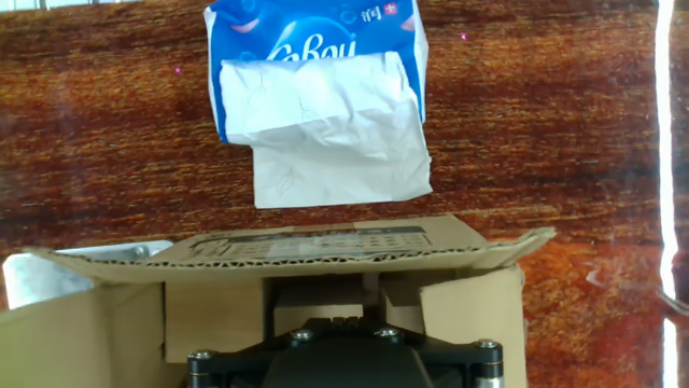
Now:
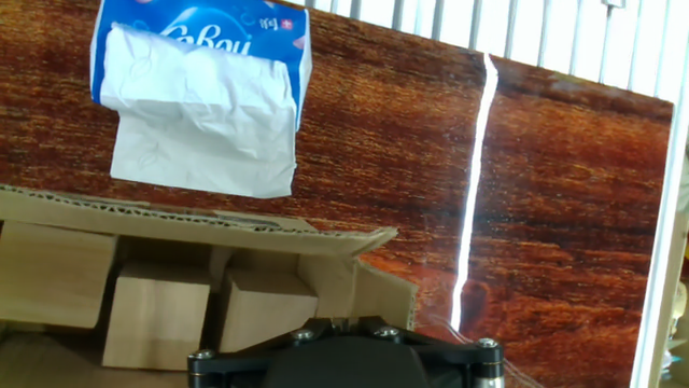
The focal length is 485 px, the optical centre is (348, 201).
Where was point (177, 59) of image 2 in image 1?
[288, 80]
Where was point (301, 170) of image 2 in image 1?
[440, 161]
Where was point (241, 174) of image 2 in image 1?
[377, 179]
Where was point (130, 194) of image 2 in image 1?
[277, 221]
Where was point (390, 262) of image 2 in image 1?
[567, 245]
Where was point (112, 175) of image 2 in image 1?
[257, 206]
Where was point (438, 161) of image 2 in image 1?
[608, 113]
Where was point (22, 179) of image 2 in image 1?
[182, 225]
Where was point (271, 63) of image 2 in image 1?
[382, 55]
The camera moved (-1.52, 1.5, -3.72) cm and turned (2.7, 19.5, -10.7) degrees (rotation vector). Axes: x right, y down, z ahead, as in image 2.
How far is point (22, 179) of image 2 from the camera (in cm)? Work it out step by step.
Match in image 1: (182, 225)
Lens distortion: small
With the camera's turn undone = (182, 225) rotated by (-2.7, -19.5, 10.7) degrees = (-40, 200)
Disparity in x = -40 − 22 = -62 px
Pixels from centre = -40 − 348 = -388 px
Depth = (focal length × move right − pixels from centre × move ahead) ÷ disparity = (485 × (-1.52) − (-388) × (-3.72)) ÷ (-62) = (-737.2 − 1443.36) ÷ (-62) = -2180.56 ÷ (-62) = 35.2 cm
